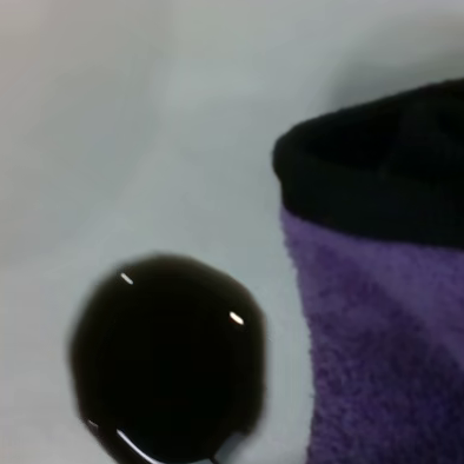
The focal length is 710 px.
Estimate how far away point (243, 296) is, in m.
0.13
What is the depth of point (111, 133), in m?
0.13
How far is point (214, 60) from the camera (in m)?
0.13
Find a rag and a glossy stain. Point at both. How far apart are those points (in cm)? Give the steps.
Rag: at (421, 372), depth ≈ 10.4 cm
Glossy stain: at (168, 365), depth ≈ 13.8 cm
Offset across the image ≈ 4.1 cm
Depth offset = 13.8 − 10.4 = 3.4 cm
Straight-line distance = √(offset across the image² + depth offset²) = √(4.1² + 3.4²) = 5.3 cm
